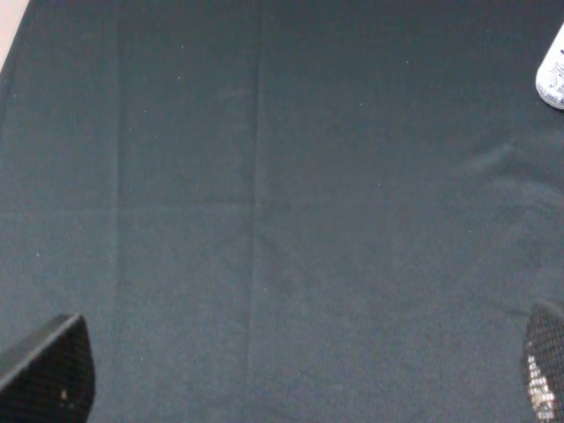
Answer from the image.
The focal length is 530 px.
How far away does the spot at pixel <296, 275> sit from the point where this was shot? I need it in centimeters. 37.8 centimeters.
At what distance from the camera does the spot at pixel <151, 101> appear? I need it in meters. 0.462 meters.
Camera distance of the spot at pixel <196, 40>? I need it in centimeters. 50.2 centimeters.
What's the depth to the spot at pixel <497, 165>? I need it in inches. 16.8 inches.
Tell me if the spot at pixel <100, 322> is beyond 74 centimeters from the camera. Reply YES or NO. NO.
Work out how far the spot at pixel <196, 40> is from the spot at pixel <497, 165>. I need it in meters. 0.288 meters.
